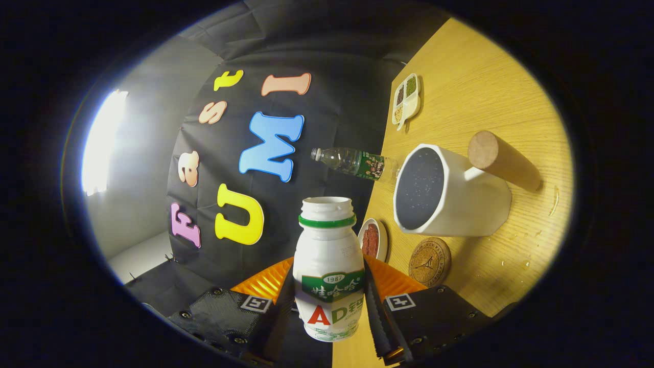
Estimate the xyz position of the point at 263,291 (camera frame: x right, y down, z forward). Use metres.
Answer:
(-0.042, 0.070, 0.078)

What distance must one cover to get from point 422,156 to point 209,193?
3.379 feet

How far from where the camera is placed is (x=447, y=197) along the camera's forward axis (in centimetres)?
8.2

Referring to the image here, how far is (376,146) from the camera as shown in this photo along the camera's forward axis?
2.477ft

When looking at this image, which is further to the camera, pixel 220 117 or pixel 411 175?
pixel 220 117

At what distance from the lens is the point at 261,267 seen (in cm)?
76.6

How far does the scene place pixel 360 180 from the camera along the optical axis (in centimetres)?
75.2

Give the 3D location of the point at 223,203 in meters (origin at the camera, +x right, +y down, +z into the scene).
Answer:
(-0.598, 0.083, 0.780)

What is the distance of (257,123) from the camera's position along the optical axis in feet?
2.546

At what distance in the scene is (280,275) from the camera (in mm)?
100

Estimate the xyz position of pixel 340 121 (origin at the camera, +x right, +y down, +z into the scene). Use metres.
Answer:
(0.040, -0.386, 0.760)

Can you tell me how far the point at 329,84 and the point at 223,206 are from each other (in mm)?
970

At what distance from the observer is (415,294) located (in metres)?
0.063

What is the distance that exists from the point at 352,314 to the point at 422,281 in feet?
0.386

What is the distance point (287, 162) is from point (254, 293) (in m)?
0.746

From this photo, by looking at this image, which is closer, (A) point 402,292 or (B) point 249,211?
(A) point 402,292

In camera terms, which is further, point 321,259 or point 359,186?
point 359,186

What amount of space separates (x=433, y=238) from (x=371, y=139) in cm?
67.6

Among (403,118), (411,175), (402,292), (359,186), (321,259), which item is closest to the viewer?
(402,292)

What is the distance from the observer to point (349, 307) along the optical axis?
0.100 m

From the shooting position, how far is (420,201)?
12.4 cm

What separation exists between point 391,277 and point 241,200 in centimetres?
84.6

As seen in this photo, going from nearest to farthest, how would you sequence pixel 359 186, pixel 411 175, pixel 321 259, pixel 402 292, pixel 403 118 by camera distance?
pixel 402 292, pixel 321 259, pixel 411 175, pixel 403 118, pixel 359 186
